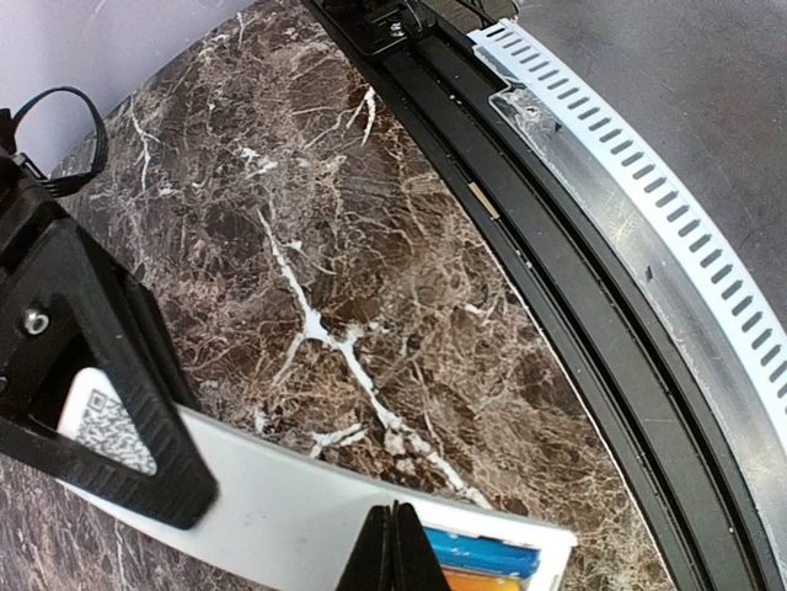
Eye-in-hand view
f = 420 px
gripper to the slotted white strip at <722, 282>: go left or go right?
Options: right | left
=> right
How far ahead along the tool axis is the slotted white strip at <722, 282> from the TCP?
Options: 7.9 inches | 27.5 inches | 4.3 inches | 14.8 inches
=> 4.3 inches
